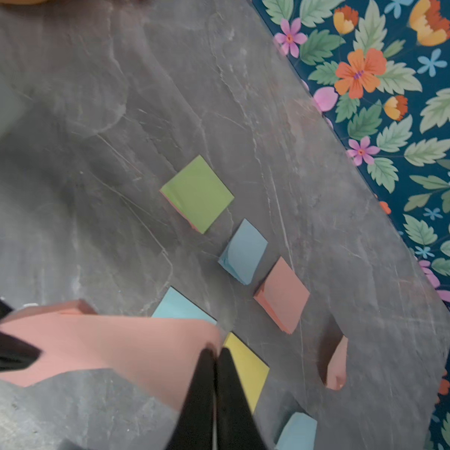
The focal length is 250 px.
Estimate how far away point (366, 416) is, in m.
0.413
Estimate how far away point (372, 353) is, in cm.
44.2
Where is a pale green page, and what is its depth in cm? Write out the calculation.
Location: (195, 191)
Endpoints: (179, 172), (219, 214)
Apparent size = √((219 - 179)² + (214 - 172)²) = 58 px
Real size ≈ 7.6 cm
Depth = focal length × real size / apparent size = 250 × 7.6 / 58 = 32.8 cm
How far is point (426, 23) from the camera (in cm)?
34.5
